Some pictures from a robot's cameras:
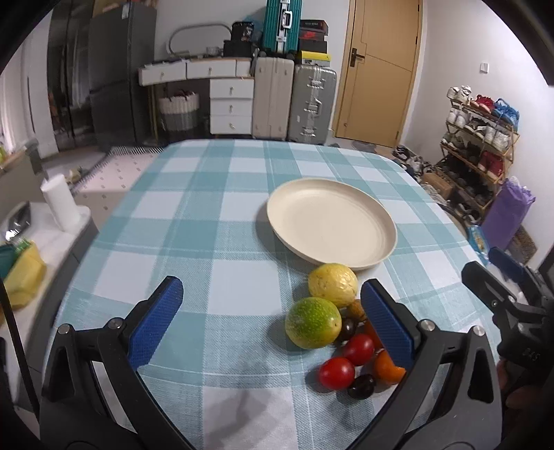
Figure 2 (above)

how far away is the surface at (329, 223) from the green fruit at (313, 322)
Approximately 21.0 centimeters.
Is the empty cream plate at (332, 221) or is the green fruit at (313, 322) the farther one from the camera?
The empty cream plate.
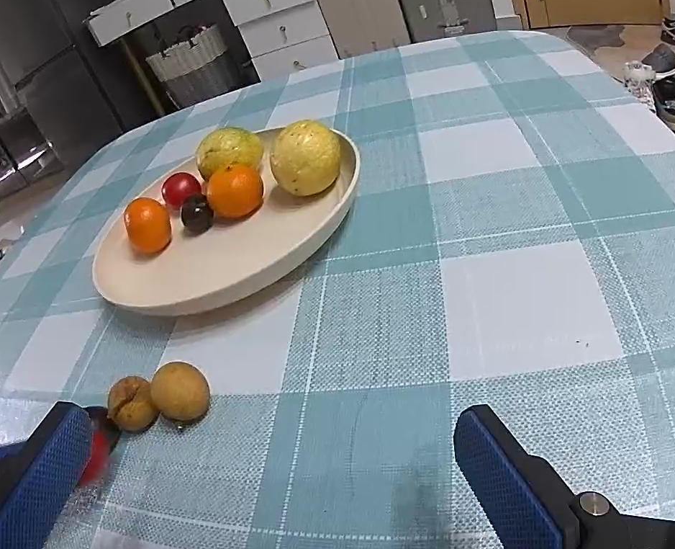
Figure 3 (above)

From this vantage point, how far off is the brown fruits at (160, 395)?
Approximately 18.9 centimeters.
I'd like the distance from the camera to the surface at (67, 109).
Approximately 189.2 centimeters.
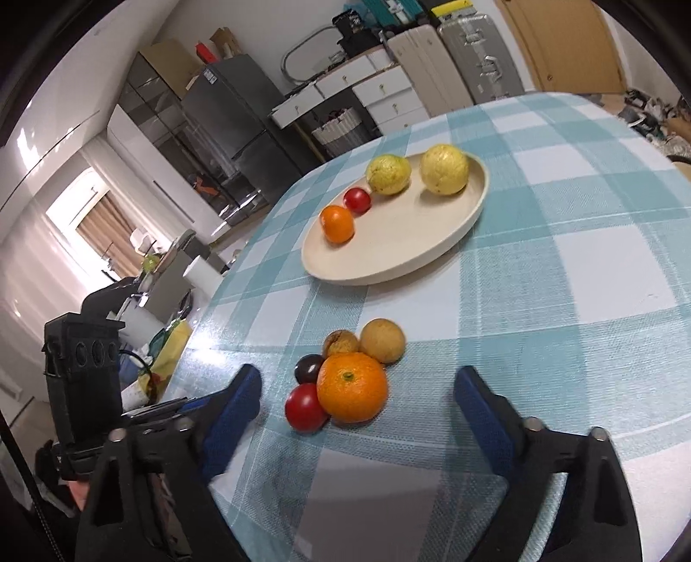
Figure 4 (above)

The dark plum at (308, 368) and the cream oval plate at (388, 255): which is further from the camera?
The cream oval plate.
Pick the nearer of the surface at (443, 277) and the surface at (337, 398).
The surface at (337, 398).
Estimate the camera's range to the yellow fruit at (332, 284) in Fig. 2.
Approximately 21.6 centimeters.
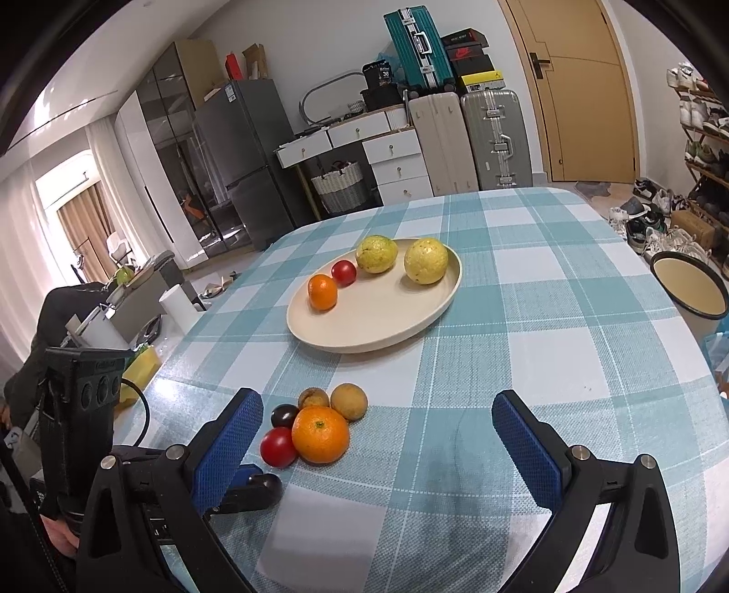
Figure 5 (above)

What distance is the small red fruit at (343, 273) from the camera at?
Approximately 36.6 centimeters.
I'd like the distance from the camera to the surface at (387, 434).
Approximately 19.6 centimeters.
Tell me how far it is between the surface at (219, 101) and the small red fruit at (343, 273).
Approximately 233.5 centimeters.
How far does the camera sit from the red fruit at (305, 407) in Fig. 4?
Approximately 15.3 centimeters.
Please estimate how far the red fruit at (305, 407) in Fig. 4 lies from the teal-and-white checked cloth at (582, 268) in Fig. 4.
Approximately 20.5 centimeters.
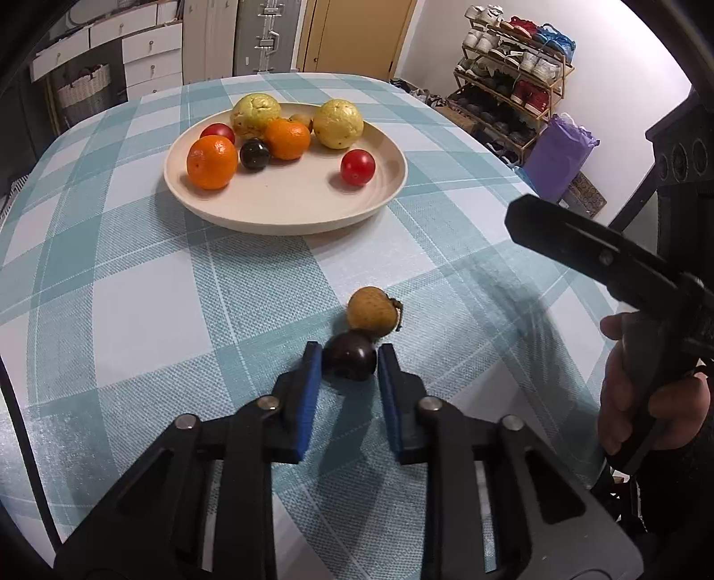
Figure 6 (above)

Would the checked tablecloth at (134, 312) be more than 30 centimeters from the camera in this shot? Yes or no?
No.
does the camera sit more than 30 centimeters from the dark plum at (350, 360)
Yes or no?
No.
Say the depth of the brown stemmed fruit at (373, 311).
Approximately 15.0 centimeters.
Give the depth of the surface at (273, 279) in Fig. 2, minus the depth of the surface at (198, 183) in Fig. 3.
-7.9 centimeters.
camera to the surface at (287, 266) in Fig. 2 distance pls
Approximately 29.2 centimeters.
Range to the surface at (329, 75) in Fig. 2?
Approximately 145.1 centimeters.
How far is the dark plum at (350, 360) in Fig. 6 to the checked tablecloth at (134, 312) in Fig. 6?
Approximately 14.3 centimeters.
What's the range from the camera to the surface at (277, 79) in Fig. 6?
Approximately 43.2 centimeters.
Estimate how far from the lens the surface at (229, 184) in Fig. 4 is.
Approximately 247.6 centimeters.
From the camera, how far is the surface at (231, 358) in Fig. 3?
Approximately 22.8 centimeters.
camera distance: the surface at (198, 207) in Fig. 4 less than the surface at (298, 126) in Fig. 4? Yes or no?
No.
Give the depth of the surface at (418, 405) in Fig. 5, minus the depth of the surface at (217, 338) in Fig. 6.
6.3 centimeters.
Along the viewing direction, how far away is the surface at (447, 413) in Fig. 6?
Approximately 7.3 centimeters.
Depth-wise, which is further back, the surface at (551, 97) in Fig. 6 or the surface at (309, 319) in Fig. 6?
The surface at (551, 97) in Fig. 6.
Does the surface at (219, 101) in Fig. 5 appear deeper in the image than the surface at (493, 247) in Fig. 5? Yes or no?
Yes.
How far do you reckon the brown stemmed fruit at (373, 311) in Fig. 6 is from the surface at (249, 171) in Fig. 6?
Approximately 17.8 centimeters.
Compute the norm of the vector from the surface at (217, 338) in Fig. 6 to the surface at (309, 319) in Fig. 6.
Approximately 5.8 centimeters.
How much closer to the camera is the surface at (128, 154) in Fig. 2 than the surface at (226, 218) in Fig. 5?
73.8 centimeters.
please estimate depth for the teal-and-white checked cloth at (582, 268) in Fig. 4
Approximately 13.0 centimeters.
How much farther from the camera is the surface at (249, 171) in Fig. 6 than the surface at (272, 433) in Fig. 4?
4.0 centimeters.
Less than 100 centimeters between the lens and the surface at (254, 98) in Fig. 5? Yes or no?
No.
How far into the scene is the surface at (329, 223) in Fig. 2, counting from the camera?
Approximately 36.0 centimeters.
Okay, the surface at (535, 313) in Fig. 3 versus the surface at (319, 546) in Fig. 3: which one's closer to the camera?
The surface at (319, 546) in Fig. 3.
